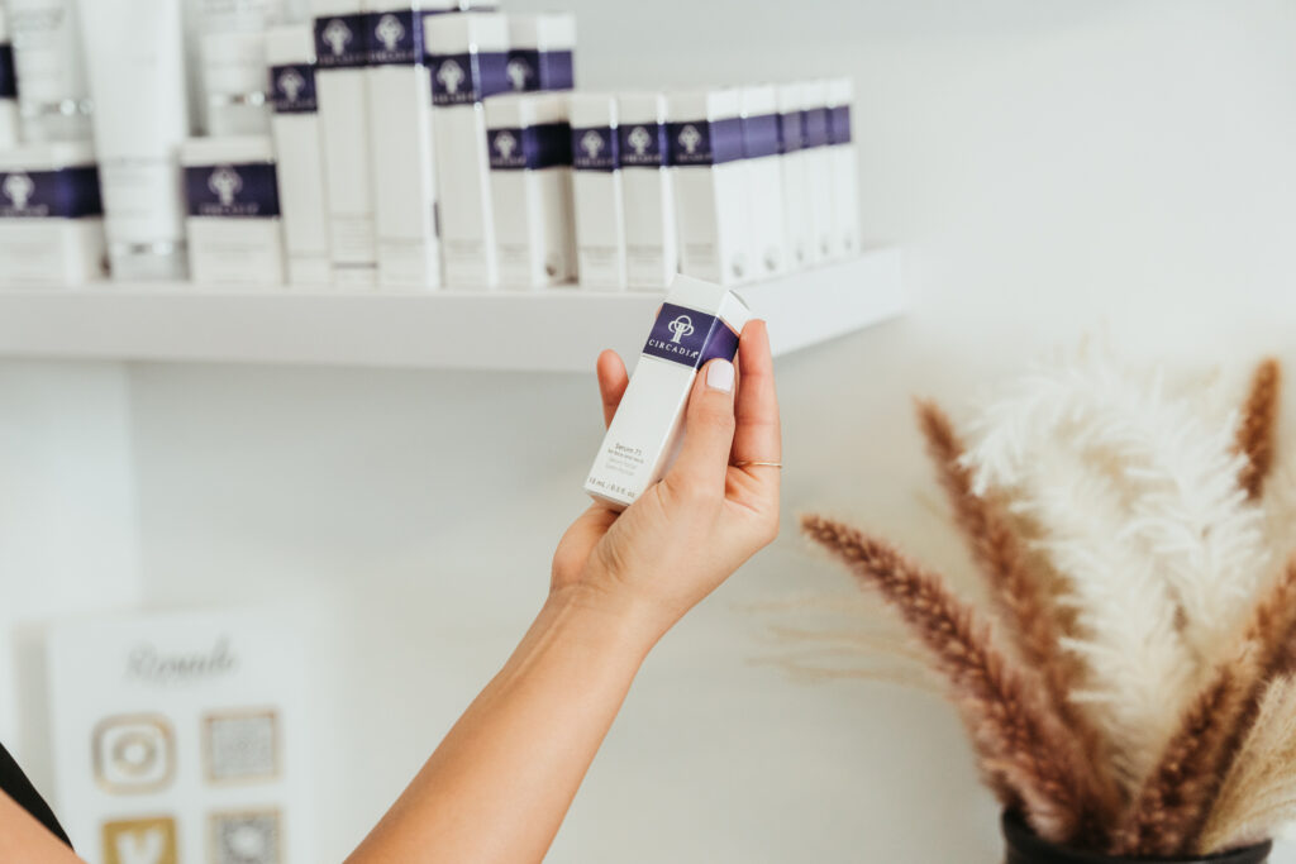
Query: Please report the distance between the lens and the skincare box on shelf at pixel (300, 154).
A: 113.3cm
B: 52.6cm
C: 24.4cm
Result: A: 113.3cm
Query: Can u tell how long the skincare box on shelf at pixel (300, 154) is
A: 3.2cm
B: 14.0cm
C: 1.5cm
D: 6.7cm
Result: B: 14.0cm
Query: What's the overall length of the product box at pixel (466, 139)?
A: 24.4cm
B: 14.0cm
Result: B: 14.0cm
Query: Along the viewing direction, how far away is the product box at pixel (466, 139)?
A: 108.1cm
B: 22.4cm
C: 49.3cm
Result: A: 108.1cm
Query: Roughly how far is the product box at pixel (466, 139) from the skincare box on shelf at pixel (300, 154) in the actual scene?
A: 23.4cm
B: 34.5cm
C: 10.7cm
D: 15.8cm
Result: C: 10.7cm
